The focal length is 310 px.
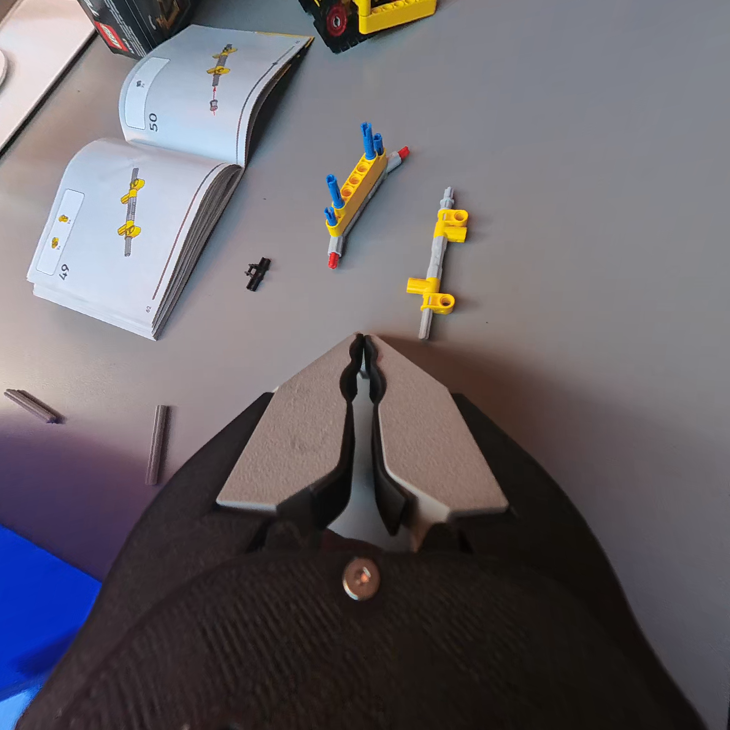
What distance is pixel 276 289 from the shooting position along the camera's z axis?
0.567 feet

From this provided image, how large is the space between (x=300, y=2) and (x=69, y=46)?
20.1 cm

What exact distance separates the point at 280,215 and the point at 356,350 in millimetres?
115

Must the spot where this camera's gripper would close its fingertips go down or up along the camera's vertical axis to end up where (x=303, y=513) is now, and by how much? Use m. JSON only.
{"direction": "down", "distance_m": 0.047}

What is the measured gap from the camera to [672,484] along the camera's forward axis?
123 millimetres

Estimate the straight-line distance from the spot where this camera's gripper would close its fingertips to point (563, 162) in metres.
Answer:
0.144

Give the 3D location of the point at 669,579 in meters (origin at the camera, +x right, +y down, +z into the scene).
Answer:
(0.115, 0.081, 0.116)

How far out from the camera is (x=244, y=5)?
0.780ft

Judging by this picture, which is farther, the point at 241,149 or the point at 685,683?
the point at 241,149

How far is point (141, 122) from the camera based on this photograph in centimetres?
20.5

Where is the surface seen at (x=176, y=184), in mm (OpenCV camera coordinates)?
(-111, -106, 180)

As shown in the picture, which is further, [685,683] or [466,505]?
[685,683]

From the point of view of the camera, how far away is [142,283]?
0.570ft

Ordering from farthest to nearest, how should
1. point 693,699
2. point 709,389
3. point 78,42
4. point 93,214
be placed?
1. point 78,42
2. point 93,214
3. point 709,389
4. point 693,699

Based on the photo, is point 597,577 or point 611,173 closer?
point 597,577

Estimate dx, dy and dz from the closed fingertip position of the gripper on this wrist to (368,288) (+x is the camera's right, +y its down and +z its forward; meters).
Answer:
(0.002, -0.026, 0.013)

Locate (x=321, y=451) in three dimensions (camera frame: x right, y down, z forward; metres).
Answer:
(-0.011, 0.022, 0.076)

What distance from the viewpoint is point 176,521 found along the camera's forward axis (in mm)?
61

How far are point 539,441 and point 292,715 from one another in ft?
0.424

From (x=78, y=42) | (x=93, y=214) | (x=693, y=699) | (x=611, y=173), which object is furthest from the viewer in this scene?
(x=78, y=42)

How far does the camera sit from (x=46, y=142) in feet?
0.764

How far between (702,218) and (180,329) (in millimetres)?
273

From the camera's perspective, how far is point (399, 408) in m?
0.090

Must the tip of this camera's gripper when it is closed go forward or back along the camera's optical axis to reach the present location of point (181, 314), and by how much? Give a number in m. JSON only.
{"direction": "forward", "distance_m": 0.025}

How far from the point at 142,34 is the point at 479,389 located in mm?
328

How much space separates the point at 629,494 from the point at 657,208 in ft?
0.453

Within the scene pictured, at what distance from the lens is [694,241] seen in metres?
0.145
